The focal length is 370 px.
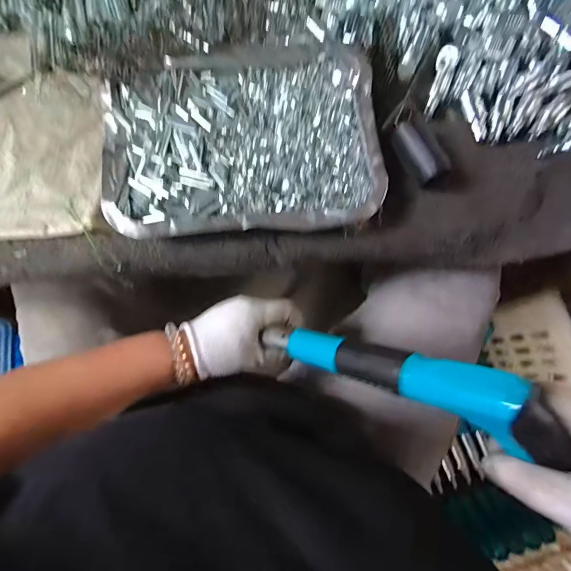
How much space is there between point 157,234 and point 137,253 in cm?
3.3

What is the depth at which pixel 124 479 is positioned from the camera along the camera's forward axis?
201 mm

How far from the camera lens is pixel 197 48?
0.367 meters

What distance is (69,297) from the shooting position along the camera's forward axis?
429mm

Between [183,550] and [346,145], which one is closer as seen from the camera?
[183,550]

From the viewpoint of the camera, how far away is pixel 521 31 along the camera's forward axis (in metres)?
0.390

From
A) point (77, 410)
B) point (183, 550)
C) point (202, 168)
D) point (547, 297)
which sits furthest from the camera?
point (547, 297)

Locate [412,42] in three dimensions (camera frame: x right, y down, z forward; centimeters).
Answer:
(13.1, -25.0, 38.9)

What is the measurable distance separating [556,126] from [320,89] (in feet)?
0.815

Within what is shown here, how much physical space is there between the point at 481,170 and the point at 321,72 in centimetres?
19.0

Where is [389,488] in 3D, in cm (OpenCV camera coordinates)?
(7.3, 14.4, 25.9)

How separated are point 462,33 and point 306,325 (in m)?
0.660

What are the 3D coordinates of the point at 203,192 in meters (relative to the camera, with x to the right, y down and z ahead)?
(-0.076, -0.086, 0.344)

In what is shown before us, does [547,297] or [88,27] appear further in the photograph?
[547,297]

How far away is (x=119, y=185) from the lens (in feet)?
1.092

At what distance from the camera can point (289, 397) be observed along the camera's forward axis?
1.494ft

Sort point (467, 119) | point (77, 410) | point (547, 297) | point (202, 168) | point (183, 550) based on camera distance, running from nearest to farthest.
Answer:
point (183, 550), point (77, 410), point (202, 168), point (467, 119), point (547, 297)

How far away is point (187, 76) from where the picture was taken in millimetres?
360

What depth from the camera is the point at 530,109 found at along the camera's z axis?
1.285ft

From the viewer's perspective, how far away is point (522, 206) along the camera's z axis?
1.223ft

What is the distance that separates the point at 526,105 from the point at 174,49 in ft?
1.186

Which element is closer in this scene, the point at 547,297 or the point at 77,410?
the point at 77,410

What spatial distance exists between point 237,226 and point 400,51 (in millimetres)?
257
